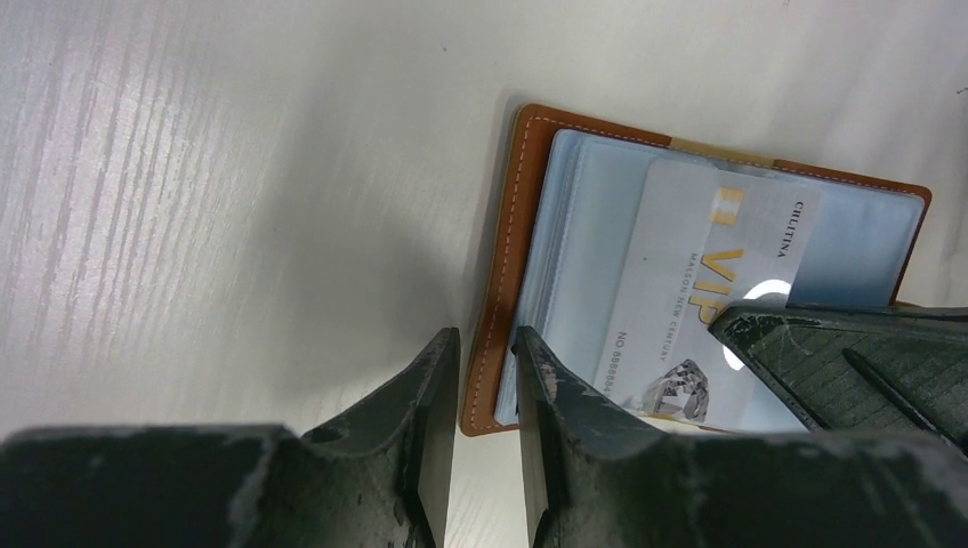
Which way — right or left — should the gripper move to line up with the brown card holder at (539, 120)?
Right.

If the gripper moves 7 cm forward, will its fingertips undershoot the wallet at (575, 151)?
Nope.

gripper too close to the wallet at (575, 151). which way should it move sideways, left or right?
Left.

